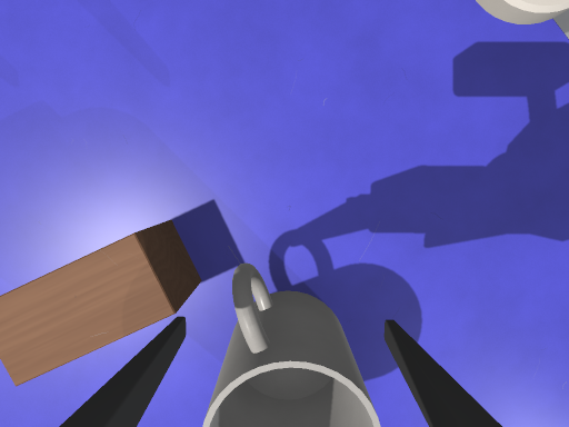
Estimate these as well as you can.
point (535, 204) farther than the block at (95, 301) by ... 2.4 inches
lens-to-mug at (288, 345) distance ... 6.9 inches
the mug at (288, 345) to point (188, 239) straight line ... 4.6 inches
